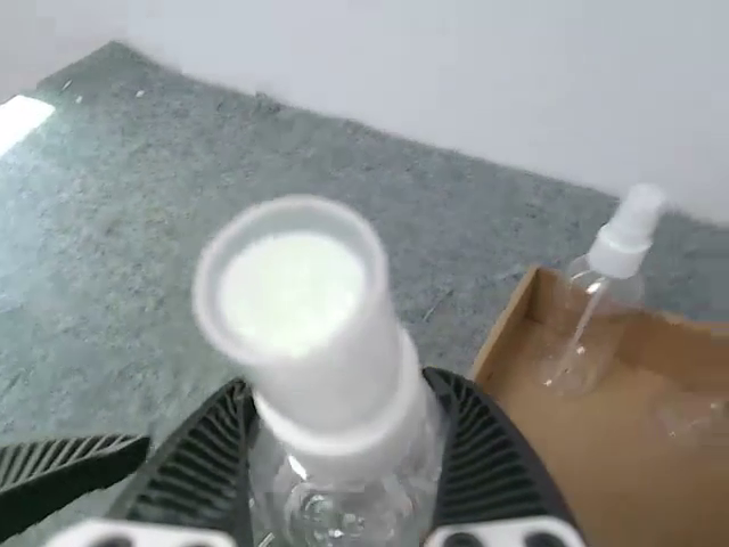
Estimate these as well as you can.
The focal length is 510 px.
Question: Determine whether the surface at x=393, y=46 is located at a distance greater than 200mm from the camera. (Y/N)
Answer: Y

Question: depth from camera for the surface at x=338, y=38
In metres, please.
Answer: Estimated at 0.504m.

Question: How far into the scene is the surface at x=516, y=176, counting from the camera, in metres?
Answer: I'd say 0.471m.

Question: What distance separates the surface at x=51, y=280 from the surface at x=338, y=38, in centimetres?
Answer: Approximately 33.8cm.

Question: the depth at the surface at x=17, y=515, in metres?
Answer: 0.142m, roughly.

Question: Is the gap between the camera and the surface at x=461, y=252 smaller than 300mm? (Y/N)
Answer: N

